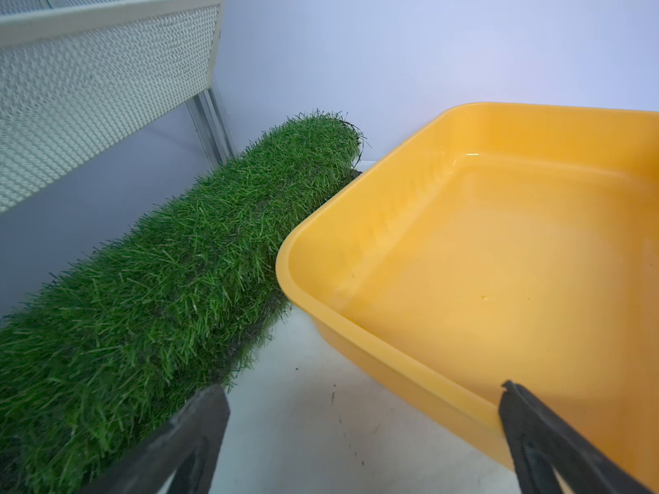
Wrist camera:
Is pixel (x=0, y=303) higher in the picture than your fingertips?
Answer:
yes
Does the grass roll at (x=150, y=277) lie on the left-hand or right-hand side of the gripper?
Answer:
left
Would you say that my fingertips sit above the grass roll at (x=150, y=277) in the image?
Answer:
no
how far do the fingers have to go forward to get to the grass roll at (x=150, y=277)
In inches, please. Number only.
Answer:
2.8
